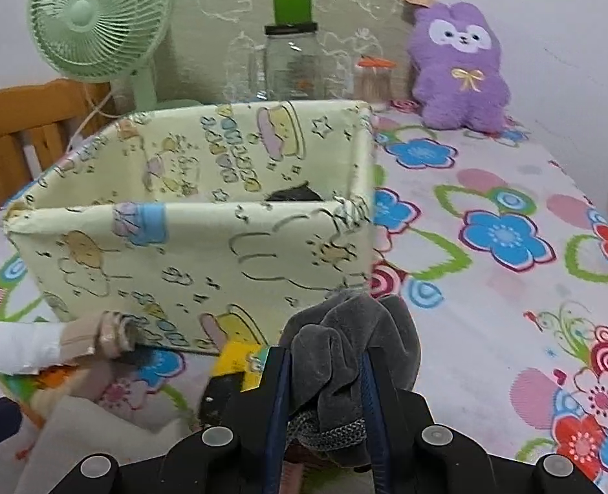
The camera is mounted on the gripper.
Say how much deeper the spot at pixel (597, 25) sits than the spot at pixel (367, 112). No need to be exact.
225 mm

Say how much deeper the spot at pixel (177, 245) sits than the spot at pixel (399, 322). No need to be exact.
38 mm

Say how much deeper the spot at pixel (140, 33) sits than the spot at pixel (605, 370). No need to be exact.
245 mm

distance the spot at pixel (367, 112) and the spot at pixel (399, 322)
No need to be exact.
166 mm

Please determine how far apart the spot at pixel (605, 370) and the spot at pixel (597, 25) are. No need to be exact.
646 mm

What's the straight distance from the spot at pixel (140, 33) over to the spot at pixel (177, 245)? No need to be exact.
402 mm

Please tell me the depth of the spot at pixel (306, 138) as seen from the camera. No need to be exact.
285 mm

